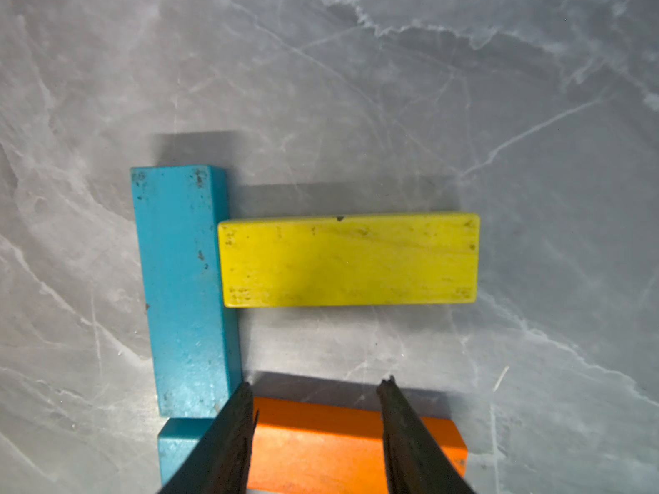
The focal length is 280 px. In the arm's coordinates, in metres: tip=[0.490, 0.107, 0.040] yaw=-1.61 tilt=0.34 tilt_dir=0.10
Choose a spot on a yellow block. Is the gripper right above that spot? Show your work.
Yellow block: at (355, 259)
Spot straight below the gripper: (322, 358)
Gap right in the image ≈ 0.011 m
Gap up in the image ≈ 0.043 m
Image right, in the arm's axes = (cos(yaw), sin(yaw)) = (cos(-1.61), sin(-1.61)) = (-0.039, -0.999)
Image up, in the arm's axes = (-sin(yaw), cos(yaw)) = (0.999, -0.039)
Move = gap right × image right + gap up × image up = 0.011 × (-0.039, -0.999) + 0.043 × (0.999, -0.039) = (0.043, -0.013) m
Goal = tip + move = (0.490, 0.107) + (0.043, -0.013) = (0.533, 0.094) m
Distance to move = √(0.043² + (-0.013)²) = 0.045 m
Lined up (within 0.02 m)? 0.045 ≥ 0.02, so no
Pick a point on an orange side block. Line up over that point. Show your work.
Orange side block: at (316, 446)
Spot straight below the gripper: (322, 358)
Gap right in the image ≈ -0.001 m
Gap up in the image ≈ -0.027 m
Image right, in the arm's axes = (cos(yaw), sin(yaw)) = (cos(-1.61), sin(-1.61)) = (-0.039, -0.999)
Image up, in the arm's axes = (-sin(yaw), cos(yaw)) = (0.999, -0.039)
Move = gap right × image right + gap up × image up = -0.001 × (-0.039, -0.999) + (-0.027) × (0.999, -0.039) = (-0.027, 0.002) m
Goal = tip + move = (0.490, 0.107) + (-0.027, 0.002) = (0.463, 0.109) m
Distance to move = √((-0.027)² + 0.002²) = 0.027 m
Lined up to begin with (within 0.02 m)? 0.027 ≥ 0.02, so no
